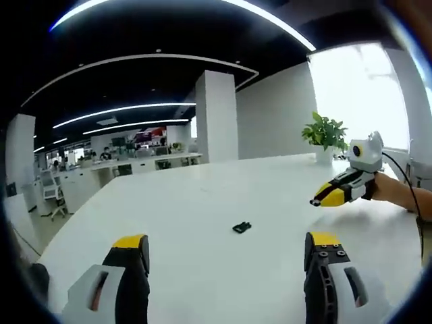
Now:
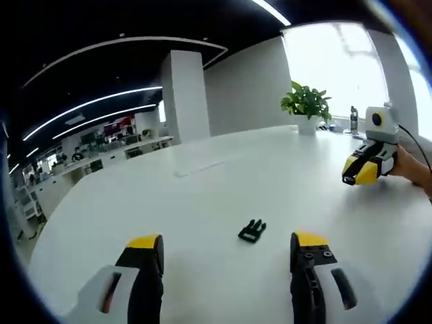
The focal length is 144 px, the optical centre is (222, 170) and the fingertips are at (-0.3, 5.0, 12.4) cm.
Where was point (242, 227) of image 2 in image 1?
[236, 224]
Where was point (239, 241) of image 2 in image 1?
[233, 232]
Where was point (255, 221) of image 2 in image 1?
[245, 222]
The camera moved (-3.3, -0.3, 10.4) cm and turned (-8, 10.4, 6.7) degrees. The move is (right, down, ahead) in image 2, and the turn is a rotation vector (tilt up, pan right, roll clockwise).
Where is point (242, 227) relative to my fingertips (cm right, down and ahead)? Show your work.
Same point in image 1: (236, 224)
Lens distortion: small
With the camera's turn undone = (236, 224) rotated by (8, -10.4, -6.7) degrees = (215, 201)
Disparity in x = 215 - 242 = -27 px
Pixels from centre = 215 - 222 = -7 px
Depth = (focal length * move right - pixels from centre * move ahead) / disparity = (144 * (-3.3) - (-7) * 10.4) / (-27) = (-475.2 - (-72.8)) / (-27) = -402.4 / (-27) = 14.9 cm
Right of the camera ~ 2.3 cm
Down from the camera ~ 6.3 cm
From the fingertips = (right, down, depth) - fingertips = (2.3, 6.3, 14.9) - (-0.3, 5.0, 12.4) = (2.6, 1.3, 2.5) cm
Between the fingers? no
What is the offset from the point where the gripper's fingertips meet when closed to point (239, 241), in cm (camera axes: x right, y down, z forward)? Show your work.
Same point in image 1: (233, 232)
Lens distortion: small
With the camera's turn undone = (233, 232) rotated by (8, -10.4, -6.7) degrees = (213, 209)
Disparity in y = 209 - 241 = -32 px
Pixels from centre = 209 - 170 = 39 px
Depth = (focal length * move down - pixels from centre * move ahead) / disparity = (144 * (-0.3) - 39 * 10.4) / (-32) = (-43.2 - 405.6) / (-32) = -448.8 / (-32) = 14.0 cm
Right of the camera ~ 1.9 cm
Down from the camera ~ 7.6 cm
From the fingertips = (right, down, depth) - fingertips = (1.9, 7.6, 14.0) - (-0.3, 5.0, 12.4) = (2.2, 2.6, 1.6) cm
Between the fingers? no
